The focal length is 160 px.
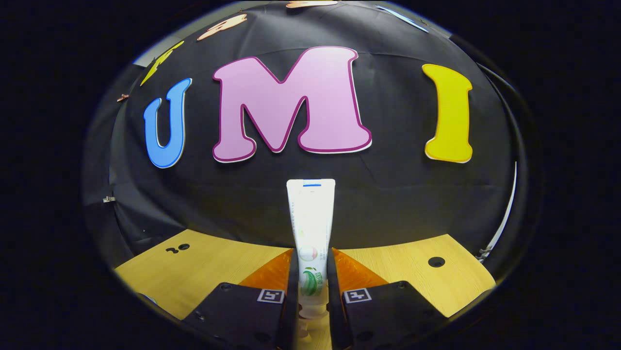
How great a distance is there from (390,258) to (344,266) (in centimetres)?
36.6

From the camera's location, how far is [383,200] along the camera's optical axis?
1.124 ft

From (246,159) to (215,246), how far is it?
419 mm

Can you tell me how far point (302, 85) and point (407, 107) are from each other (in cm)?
23.1

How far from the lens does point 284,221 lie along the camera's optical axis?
40.3 cm

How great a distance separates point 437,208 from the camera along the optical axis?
0.333 m

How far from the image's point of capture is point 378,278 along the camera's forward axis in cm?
7.6

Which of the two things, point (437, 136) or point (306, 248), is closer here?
point (306, 248)

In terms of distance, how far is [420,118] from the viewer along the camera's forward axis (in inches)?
10.21

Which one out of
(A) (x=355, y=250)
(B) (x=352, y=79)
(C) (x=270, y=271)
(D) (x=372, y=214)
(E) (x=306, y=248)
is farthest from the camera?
(A) (x=355, y=250)

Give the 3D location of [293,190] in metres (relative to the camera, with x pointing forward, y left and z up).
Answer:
(0.107, 0.013, -0.009)

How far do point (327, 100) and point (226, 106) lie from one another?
22.4 centimetres

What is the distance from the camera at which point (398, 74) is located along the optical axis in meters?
0.229

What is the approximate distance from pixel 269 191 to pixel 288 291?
12.03 inches

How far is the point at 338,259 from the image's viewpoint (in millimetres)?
111

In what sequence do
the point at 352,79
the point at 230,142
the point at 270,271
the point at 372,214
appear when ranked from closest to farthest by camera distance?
the point at 270,271
the point at 352,79
the point at 230,142
the point at 372,214

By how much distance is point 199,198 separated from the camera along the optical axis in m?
0.402

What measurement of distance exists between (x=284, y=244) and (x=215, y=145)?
39.1 centimetres

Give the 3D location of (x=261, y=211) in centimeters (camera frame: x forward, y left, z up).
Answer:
(39.1, 13.2, -9.7)

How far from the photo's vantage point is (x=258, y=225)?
0.424 meters

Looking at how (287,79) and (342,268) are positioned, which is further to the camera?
(287,79)

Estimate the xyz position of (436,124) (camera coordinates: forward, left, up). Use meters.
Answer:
(0.254, -0.296, 0.146)

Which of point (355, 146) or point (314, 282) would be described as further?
point (355, 146)
